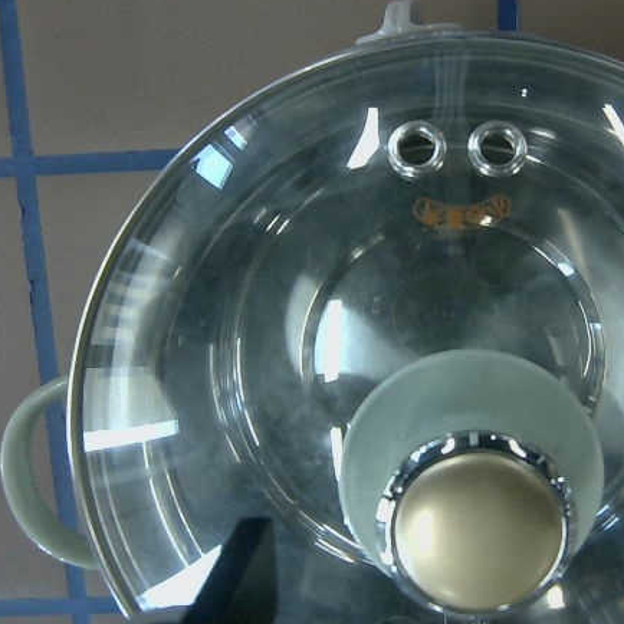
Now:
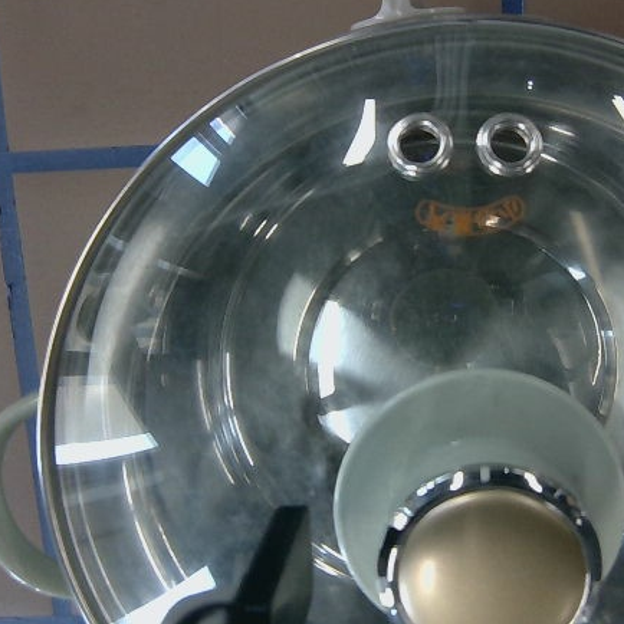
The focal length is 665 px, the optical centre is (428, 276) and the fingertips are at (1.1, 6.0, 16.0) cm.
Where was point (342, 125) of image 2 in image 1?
[348, 131]
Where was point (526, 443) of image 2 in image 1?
[512, 414]
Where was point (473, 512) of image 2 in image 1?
[462, 472]
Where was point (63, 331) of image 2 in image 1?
[90, 326]
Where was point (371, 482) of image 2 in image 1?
[372, 452]
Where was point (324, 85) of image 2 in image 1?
[330, 95]
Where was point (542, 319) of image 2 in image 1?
[535, 314]
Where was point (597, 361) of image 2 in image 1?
[587, 353]
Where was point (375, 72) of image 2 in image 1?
[378, 83]
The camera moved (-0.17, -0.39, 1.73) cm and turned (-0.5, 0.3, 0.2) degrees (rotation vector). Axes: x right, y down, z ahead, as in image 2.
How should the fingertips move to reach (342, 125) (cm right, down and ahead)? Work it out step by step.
In image 1: (348, 131)
Lens distortion: small
Corrected for the turn = (348, 131) rotated by (0.5, -0.3, -0.2) degrees = (344, 125)
Disparity in x = 344 - 342 = 2 px, too small to triangulate
Estimated depth ~ 19.3 cm
Right of the camera = (x - centre x) * depth / focal length = (342 - 428) * 19.3 / 665 = -2.5 cm
Down from the camera = (y - centre y) * depth / focal length = (125 - 276) * 19.3 / 665 = -4.4 cm
From the fingertips = (right, down, depth) - fingertips = (-2.5, -4.4, 19.3) - (1.1, 6.0, 16.0) = (-3.6, -10.4, 3.3) cm
Would closing now pinch that exact spot? no
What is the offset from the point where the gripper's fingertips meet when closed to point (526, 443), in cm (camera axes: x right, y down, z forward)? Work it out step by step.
In image 1: (512, 414)
Lens distortion: small
Corrected for the turn = (512, 414) rotated by (0.5, -0.3, -0.2) degrees = (509, 408)
Disparity in y = 408 - 443 = -35 px
Pixels from centre = 408 - 276 = 132 px
Depth = (focal length * move down - pixels from centre * move ahead) / disparity = (665 * (-0.39) - 132 * 1.73) / (-35) = (-259.35 - 228.36) / (-35) = -487.71 / (-35) = 13.9 cm
Right of the camera = (x - centre x) * depth / focal length = (526 - 428) * 13.9 / 665 = 2.0 cm
Down from the camera = (y - centre y) * depth / focal length = (443 - 276) * 13.9 / 665 = 3.5 cm
From the fingertips = (right, down, depth) - fingertips = (2.0, 3.5, 13.9) - (1.1, 6.0, 16.0) = (0.9, -2.5, -2.1) cm
Would closing now pinch that exact spot? no
